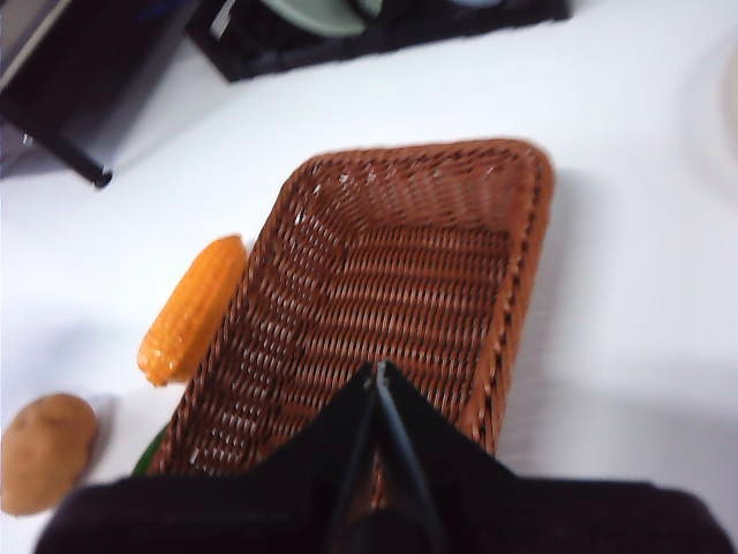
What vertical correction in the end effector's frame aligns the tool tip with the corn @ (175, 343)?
0.102 m down

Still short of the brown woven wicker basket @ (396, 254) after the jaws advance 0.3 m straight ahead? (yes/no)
no

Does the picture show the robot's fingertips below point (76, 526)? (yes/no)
no

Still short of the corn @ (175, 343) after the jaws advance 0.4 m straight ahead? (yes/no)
no

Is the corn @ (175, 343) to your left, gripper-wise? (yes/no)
yes

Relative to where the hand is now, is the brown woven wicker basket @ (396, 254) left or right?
right

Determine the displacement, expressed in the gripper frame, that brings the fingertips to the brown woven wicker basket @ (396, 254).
0.012 m right, then 0.047 m down, then 0.245 m forward

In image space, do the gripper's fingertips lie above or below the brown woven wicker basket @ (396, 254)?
below

